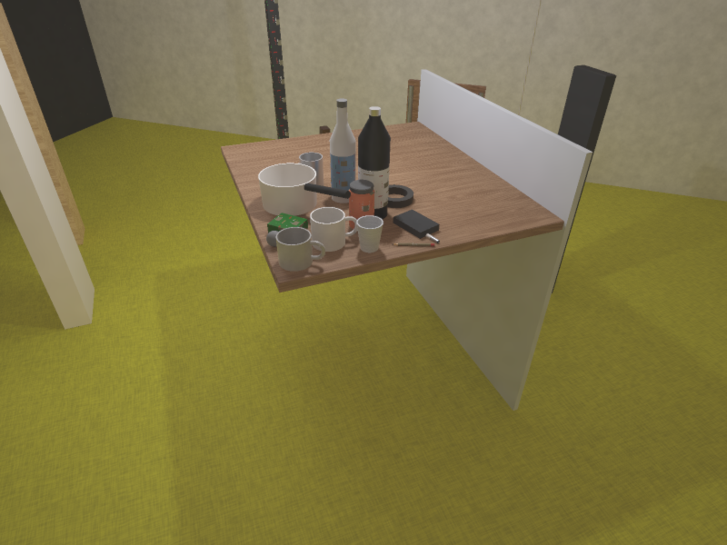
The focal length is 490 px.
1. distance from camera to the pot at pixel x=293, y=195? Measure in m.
1.40 m
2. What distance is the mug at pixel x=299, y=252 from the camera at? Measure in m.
1.19 m
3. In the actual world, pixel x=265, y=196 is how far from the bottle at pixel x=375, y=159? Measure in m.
0.35 m
